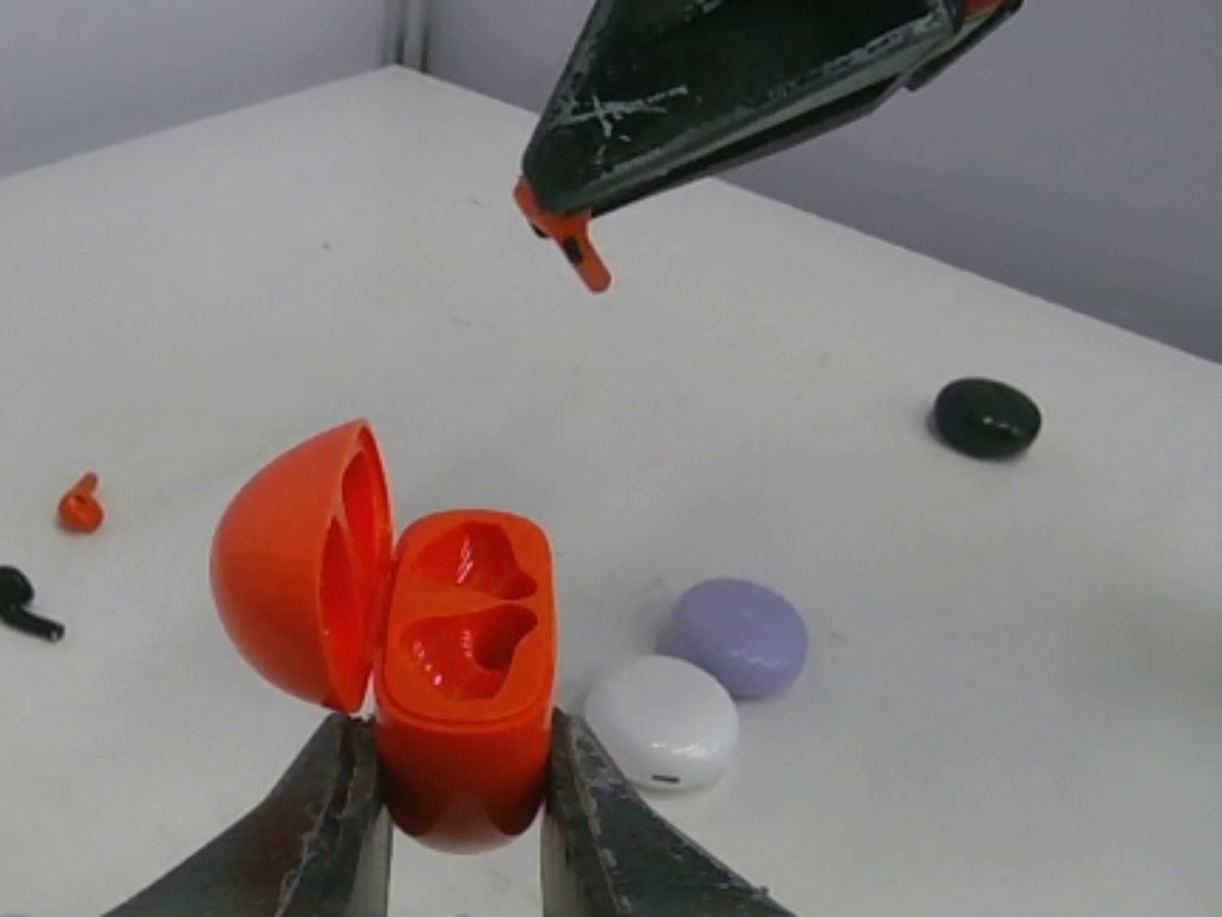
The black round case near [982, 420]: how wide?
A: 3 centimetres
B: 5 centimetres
B: 5 centimetres

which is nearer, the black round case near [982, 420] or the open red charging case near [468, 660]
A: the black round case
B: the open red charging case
B: the open red charging case

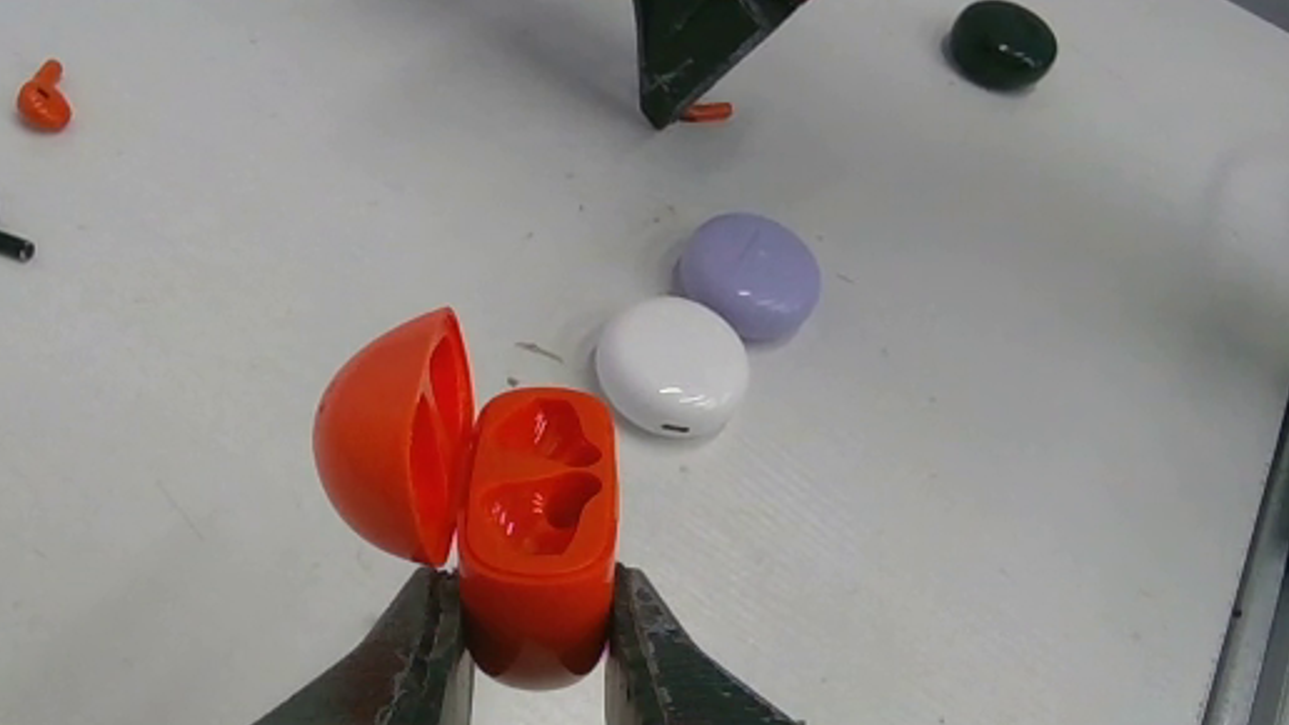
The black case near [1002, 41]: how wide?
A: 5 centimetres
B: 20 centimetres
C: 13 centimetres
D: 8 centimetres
A: 5 centimetres

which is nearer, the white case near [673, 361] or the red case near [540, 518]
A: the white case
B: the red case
B: the red case

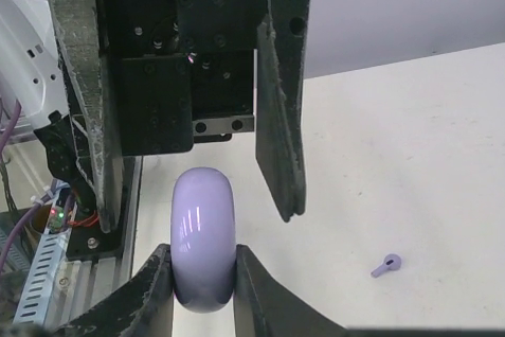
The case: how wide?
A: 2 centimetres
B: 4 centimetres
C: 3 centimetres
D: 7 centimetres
A: 2 centimetres

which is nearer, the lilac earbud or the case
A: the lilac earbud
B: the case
B: the case

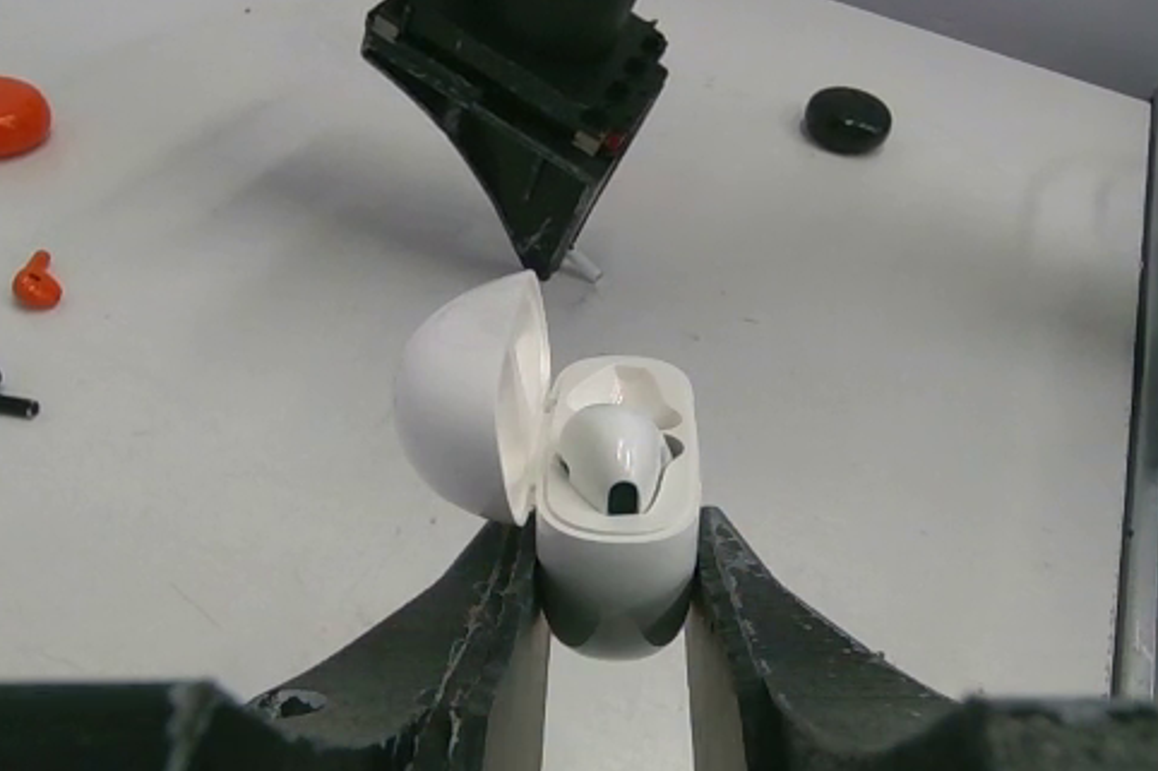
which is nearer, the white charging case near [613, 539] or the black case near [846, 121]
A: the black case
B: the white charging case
B: the white charging case

